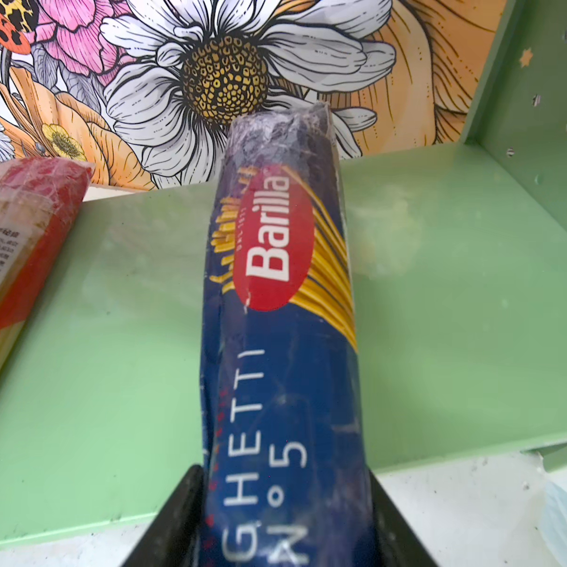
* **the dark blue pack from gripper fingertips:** 1.2in
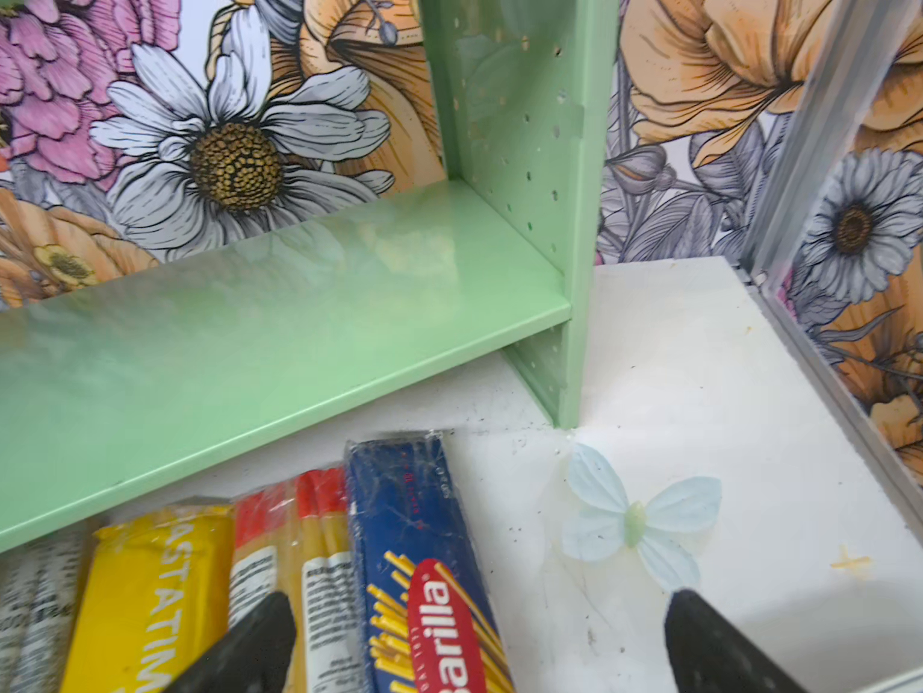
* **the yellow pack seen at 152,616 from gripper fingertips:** 9.8in
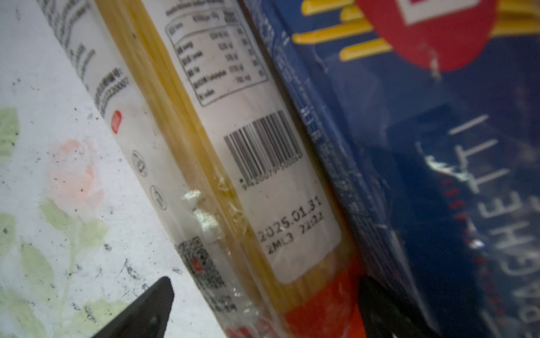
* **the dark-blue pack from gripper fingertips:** 3.8in
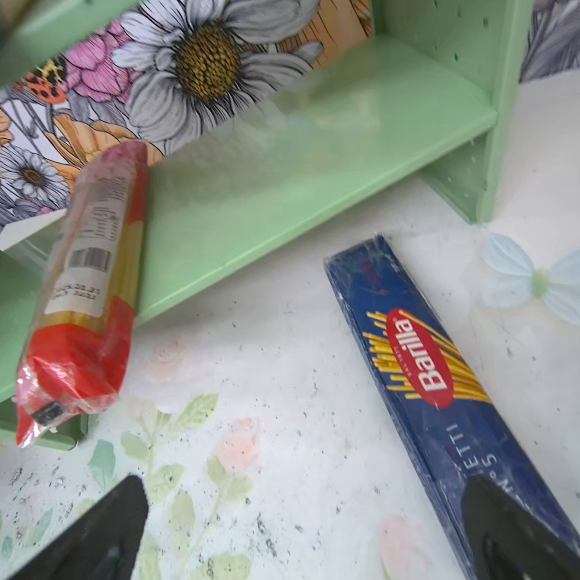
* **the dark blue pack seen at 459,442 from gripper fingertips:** 6.6in
